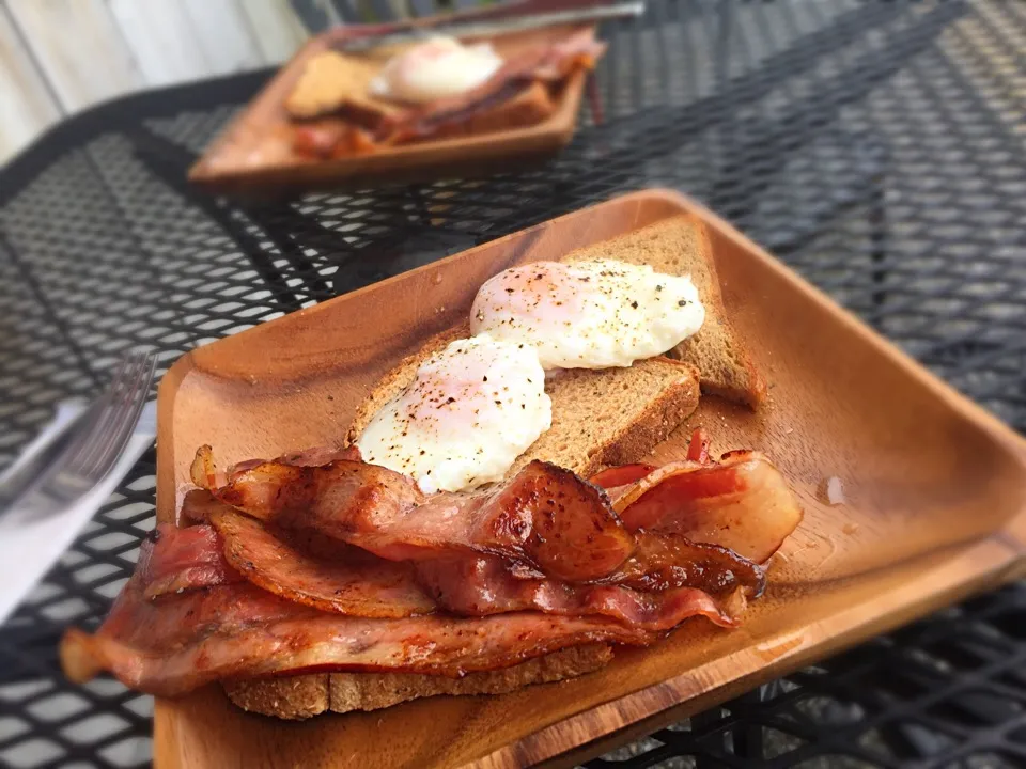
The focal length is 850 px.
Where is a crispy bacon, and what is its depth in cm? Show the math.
Pixel: (304, 639)
Edges: (64, 643), (658, 634)
Size in pixels = sqrt((658 - 64)^2 + (643 - 634)^2) = 594 px
Real size: about 15.8 cm
Distance = focal length * real size / size in pixels = 850 * 15.8 / 594 = 22.6 cm
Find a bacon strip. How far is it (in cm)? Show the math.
Pixel: (452, 583)
Edges: (140, 562), (760, 592)
Size in pixels = sqrt((760 - 140)^2 + (592 - 562)^2) = 621 px
Real size: about 17.1 cm
Distance = focal length * real size / size in pixels = 850 * 17.1 / 621 = 23.4 cm
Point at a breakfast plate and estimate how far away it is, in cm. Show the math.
Pixel: (285, 167)
Edges: (192, 167), (580, 96)
Size in pixels = sqrt((580 - 192)^2 + (167 - 96)^2) = 394 px
Real size: about 21.1 cm
Distance = focal length * real size / size in pixels = 850 * 21.1 / 394 = 45.5 cm
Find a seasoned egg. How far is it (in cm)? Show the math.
Pixel: (588, 311)
Edges: (472, 309), (703, 315)
Size in pixels = sqrt((703 - 472)^2 + (315 - 309)^2) = 231 px
Real size: about 8.4 cm
Distance = focal length * real size / size in pixels = 850 * 8.4 / 231 = 30.9 cm
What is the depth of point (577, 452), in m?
0.287
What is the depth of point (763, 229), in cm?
36.6
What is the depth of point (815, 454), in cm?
27.3
